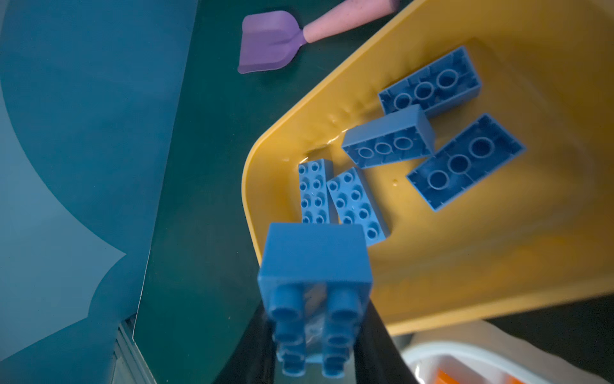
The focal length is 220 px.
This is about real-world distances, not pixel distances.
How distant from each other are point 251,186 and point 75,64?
0.358 m

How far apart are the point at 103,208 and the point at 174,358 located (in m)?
0.283

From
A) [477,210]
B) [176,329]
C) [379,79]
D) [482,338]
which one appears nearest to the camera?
[482,338]

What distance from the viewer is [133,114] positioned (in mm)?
385

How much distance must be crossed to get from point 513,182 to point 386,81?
4.58 inches

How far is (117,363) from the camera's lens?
1.580 ft

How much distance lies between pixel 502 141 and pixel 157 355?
0.592 metres

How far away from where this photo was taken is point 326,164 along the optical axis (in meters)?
0.213

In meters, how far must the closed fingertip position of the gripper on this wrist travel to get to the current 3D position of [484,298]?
0.095

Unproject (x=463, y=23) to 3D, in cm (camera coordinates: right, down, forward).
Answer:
(10.9, -10.1, 15.1)

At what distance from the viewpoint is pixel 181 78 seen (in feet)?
1.364

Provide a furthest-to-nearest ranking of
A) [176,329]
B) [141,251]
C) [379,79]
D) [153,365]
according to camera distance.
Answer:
[141,251]
[153,365]
[176,329]
[379,79]

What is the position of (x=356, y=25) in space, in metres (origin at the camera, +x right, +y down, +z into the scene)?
(0.045, -0.137, 0.206)

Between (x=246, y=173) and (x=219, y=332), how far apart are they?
253 millimetres

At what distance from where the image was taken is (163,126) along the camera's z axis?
1.379ft

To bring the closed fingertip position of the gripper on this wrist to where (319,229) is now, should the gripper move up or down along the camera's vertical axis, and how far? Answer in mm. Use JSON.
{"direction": "up", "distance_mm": 34}

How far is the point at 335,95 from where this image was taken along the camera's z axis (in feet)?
0.596

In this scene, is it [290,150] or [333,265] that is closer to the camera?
[333,265]

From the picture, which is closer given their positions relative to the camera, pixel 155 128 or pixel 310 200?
pixel 310 200

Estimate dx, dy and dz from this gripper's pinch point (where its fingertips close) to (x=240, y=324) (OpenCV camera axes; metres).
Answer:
(-0.091, 0.136, 0.198)

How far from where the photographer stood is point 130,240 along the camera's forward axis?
447mm

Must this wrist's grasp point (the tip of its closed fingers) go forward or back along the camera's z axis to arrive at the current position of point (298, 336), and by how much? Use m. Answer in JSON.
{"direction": "back", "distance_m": 0.026}

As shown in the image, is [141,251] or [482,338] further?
[141,251]

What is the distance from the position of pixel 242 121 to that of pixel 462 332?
11.93 inches

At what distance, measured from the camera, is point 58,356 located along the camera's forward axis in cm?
42.3

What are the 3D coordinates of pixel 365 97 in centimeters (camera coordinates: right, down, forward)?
(5.1, -6.7, 19.2)

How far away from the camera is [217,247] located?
327 mm
